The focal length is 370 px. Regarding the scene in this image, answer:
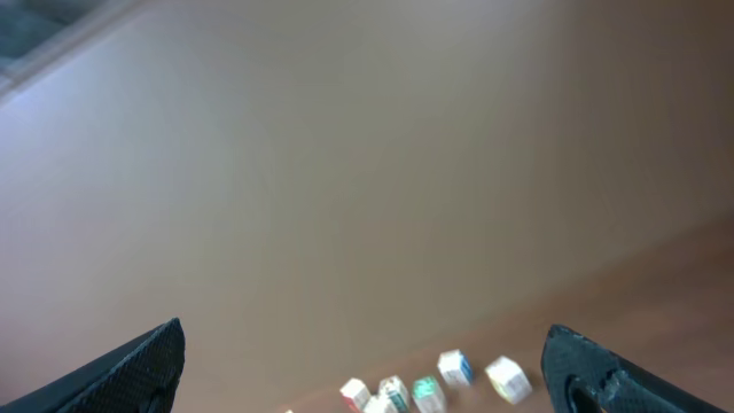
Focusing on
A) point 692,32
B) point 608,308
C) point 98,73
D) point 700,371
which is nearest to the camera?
point 700,371

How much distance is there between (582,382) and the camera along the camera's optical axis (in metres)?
0.078

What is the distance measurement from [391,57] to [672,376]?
1.712 ft

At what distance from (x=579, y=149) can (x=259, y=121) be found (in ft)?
1.685

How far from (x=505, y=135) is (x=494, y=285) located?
0.244m

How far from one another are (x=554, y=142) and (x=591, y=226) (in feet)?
0.477

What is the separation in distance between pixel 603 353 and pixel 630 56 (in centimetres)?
62.9

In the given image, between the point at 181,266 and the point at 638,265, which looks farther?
the point at 181,266

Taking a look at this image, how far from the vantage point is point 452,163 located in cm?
59.6

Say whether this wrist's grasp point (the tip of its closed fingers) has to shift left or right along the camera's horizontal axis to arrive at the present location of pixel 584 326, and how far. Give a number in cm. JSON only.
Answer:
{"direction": "right", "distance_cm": 28.7}

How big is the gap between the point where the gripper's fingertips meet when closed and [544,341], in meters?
0.488

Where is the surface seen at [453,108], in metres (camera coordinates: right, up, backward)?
(0.141, 0.152, -0.583)

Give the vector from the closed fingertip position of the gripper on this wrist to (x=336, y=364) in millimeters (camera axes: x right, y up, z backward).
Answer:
(-49, -255, -584)

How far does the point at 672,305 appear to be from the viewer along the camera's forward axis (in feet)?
1.431

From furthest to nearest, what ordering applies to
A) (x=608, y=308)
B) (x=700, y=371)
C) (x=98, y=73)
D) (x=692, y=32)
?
(x=98, y=73) → (x=692, y=32) → (x=608, y=308) → (x=700, y=371)

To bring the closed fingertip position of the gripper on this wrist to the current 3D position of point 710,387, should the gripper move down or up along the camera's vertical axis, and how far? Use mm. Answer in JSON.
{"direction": "down", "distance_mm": 124}

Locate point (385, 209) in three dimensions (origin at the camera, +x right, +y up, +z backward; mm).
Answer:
(37, -6, -621)

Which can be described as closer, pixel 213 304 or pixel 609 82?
pixel 609 82

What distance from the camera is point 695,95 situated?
1.759ft

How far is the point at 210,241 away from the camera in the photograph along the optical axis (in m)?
0.673

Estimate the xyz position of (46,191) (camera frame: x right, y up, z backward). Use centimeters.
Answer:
(-60.8, 2.8, -70.6)

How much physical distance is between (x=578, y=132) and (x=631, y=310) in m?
0.264

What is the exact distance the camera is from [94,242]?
2.323 ft

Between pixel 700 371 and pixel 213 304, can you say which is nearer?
pixel 700 371

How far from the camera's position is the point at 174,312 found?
2.318 ft

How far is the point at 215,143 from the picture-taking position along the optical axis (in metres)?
0.644

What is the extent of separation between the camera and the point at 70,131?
680 millimetres
